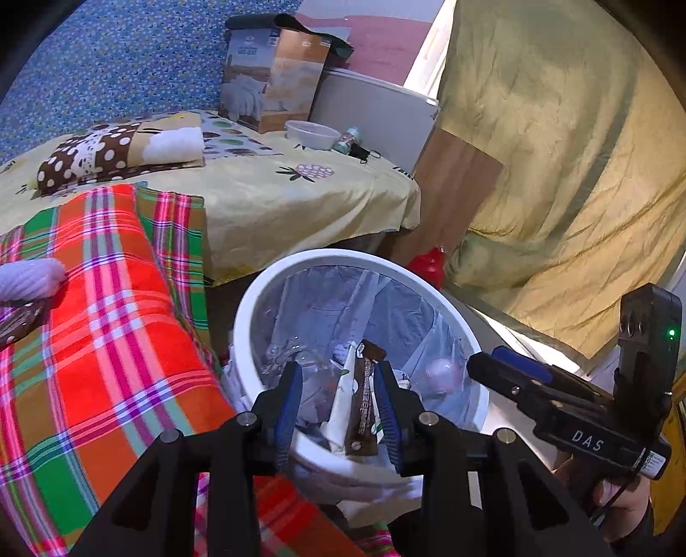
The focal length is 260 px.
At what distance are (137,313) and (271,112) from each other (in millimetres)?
1089

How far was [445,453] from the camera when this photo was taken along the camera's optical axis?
0.197ft

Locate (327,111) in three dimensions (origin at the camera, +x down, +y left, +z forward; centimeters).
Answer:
(-90.3, 6.1, 102.0)

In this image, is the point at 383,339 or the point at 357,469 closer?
the point at 357,469

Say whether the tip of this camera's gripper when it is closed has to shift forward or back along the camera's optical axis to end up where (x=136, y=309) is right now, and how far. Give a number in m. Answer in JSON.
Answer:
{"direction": "forward", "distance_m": 0.019}

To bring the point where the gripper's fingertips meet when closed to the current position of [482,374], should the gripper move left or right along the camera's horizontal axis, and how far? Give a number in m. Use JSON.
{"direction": "right", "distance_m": 0.089}

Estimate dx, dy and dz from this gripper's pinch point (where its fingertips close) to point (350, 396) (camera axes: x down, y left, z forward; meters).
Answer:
(0.036, -0.008, 0.053)

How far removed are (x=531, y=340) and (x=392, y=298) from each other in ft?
3.31

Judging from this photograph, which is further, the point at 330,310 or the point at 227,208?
the point at 227,208

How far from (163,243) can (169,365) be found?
0.873 ft

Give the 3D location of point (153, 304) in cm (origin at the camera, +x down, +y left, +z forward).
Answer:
(0.3, 14.2, 16.4)

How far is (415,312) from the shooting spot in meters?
0.32

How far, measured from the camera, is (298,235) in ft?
2.05

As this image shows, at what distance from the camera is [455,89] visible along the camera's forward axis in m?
0.69

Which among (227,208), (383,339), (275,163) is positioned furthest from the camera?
(275,163)

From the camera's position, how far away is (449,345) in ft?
0.93

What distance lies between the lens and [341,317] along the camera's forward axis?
33.8 centimetres

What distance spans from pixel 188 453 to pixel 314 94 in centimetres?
134.4

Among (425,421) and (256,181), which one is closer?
(425,421)

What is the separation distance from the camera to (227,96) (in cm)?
89.2

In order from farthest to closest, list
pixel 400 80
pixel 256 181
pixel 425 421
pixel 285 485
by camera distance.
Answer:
pixel 400 80 > pixel 256 181 > pixel 285 485 > pixel 425 421

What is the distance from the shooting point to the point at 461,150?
2.464ft

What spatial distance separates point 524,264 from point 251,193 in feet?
3.12

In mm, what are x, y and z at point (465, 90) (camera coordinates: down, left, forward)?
(-787, -468, 664)

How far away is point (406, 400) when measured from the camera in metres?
0.09

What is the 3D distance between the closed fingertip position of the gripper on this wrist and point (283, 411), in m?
0.05

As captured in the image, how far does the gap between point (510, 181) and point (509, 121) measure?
0.24 meters
